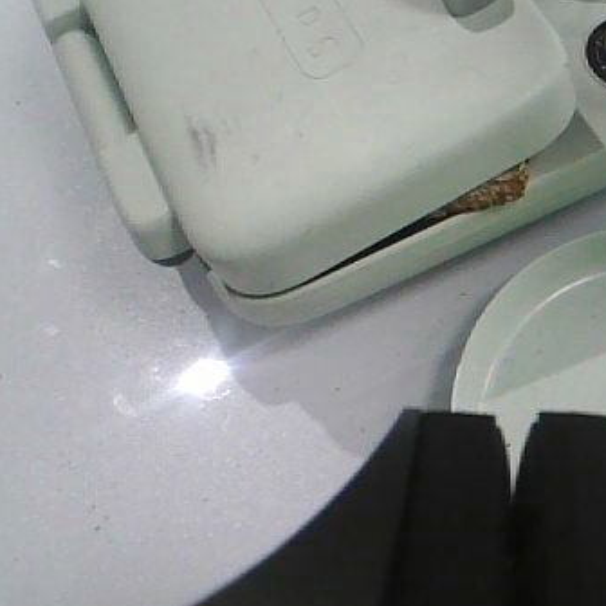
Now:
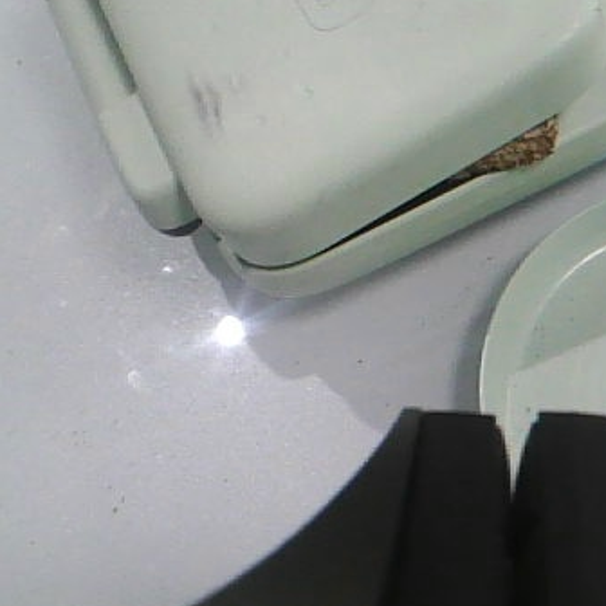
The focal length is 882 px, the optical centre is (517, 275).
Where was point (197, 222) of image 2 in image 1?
[190, 252]
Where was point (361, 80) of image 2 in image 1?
[348, 124]
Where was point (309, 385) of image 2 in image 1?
[288, 411]
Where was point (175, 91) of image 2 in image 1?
[173, 131]
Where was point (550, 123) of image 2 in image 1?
[522, 168]
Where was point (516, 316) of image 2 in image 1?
[487, 348]
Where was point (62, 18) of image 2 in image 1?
[66, 62]
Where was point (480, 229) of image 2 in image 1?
[455, 267]
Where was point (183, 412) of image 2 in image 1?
[166, 435]
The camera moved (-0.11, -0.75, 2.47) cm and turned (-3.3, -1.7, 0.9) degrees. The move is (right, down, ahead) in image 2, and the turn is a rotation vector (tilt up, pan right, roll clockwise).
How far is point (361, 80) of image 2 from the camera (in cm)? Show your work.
Match in image 1: (348, 124)
Lens distortion: small
With the camera's turn undone = (348, 124) rotated by (3.3, 1.7, -0.9) degrees = (370, 75)
Parallax in x = 370 − 361 = 9 px, too small to triangulate
Depth ≈ 31.2 cm
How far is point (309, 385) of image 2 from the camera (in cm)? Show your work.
Match in image 1: (288, 411)
Lens distortion: small
With the camera's turn undone = (288, 411) rotated by (3.3, 1.7, -0.9) degrees = (319, 362)
Parallax in y = 362 − 385 = -23 px
Pixels from centre = 362 − 275 = 87 px
Depth = (focal length × move down − pixels from centre × move ahead) ÷ parallax = (882 × (-0.75) − 87 × 2.47) ÷ (-23) = (-661.5 − 214.89) ÷ (-23) = -876.39 ÷ (-23) = 38.1 cm
